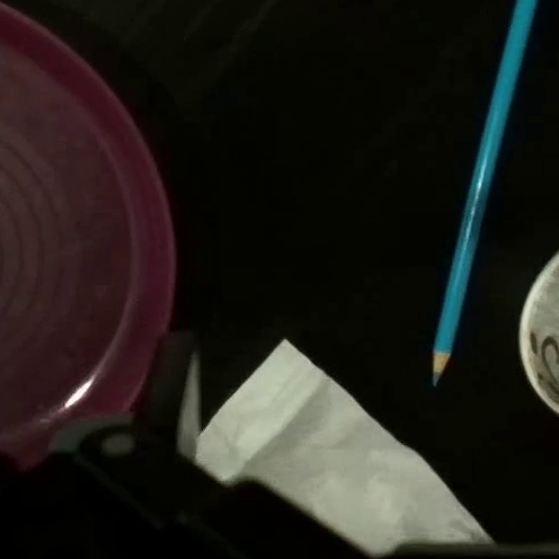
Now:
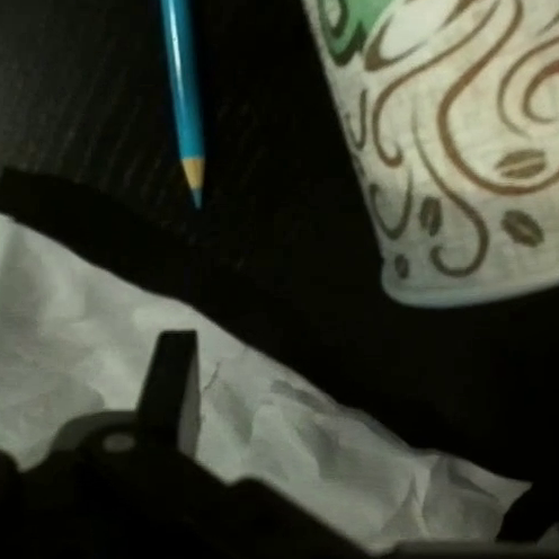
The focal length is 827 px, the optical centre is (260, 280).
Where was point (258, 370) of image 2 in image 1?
[446, 510]
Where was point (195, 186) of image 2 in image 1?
[437, 371]
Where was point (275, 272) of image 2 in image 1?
[468, 440]
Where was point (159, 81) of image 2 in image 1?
[433, 295]
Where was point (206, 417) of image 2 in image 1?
[393, 537]
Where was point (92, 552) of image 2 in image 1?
on the gripper
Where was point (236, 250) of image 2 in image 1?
[445, 419]
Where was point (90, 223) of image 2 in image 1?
[350, 379]
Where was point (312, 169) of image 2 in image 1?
[516, 375]
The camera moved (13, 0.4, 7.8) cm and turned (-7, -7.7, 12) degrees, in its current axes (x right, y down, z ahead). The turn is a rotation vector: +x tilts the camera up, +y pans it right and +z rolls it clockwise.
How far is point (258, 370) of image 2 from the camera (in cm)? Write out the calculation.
Match in image 1: (446, 510)
Lens distortion: small
Corrected for the turn = (446, 510) rotated by (7, 7.7, -12) degrees = (595, 357)
Shift in x = 595 - 258 = 337 px
Pixels from centre = 595 - 260 = 335 px
Depth = (focal length * move right - pixels from centre * move ahead) / shift = (827 * 13 - 335 * 7.8) / 337 = (10751 - 2613) / 337 = 8138 / 337 = 24.1 cm
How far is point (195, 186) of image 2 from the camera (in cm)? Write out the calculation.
Match in image 1: (437, 371)
Lens distortion: small
Corrected for the turn = (437, 371) rotated by (7, 7.7, -12) degrees = (561, 220)
Shift in x = 561 - 195 = 366 px
Pixels from centre = 561 - 260 = 301 px
Depth = (focal length * move right - pixels from centre * move ahead) / shift = (827 * 13 - 301 * 7.8) / 366 = (10751 - 2347.8) / 366 = 8403.2 / 366 = 23.0 cm
